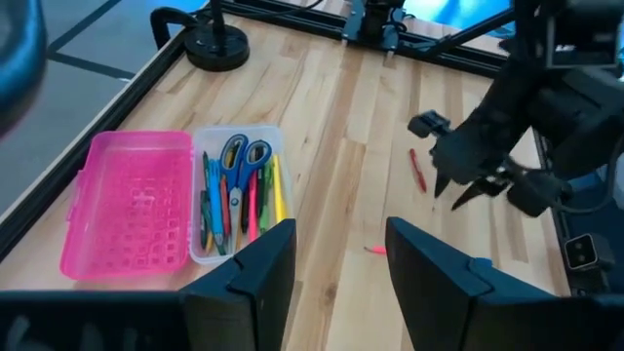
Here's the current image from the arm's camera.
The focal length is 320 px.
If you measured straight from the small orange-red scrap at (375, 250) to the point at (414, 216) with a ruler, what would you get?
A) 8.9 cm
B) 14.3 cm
A
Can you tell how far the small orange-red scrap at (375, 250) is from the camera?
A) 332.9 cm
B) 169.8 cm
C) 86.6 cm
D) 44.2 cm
D
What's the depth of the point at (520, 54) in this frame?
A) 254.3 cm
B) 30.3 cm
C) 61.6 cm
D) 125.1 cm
B
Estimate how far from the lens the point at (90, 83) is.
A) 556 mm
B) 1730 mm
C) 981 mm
B
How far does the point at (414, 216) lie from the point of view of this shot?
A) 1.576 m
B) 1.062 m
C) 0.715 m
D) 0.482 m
D
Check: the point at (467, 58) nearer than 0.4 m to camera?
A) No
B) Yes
A
